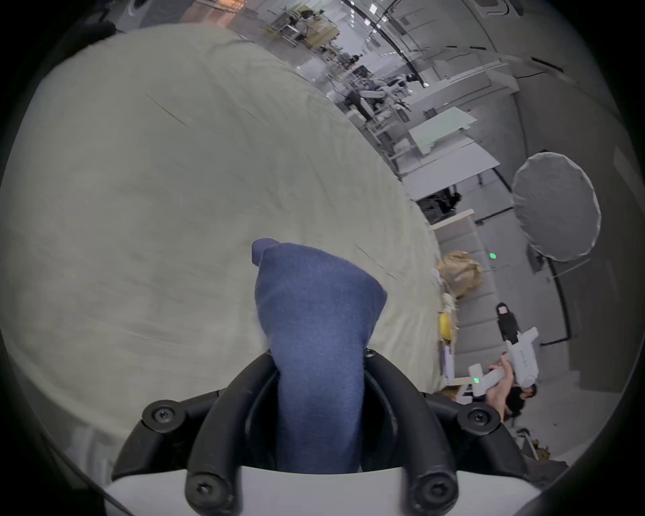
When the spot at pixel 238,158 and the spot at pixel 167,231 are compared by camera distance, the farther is the spot at pixel 238,158.
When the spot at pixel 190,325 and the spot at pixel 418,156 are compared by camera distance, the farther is the spot at pixel 418,156.
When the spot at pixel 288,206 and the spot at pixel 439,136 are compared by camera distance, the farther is the spot at pixel 439,136.
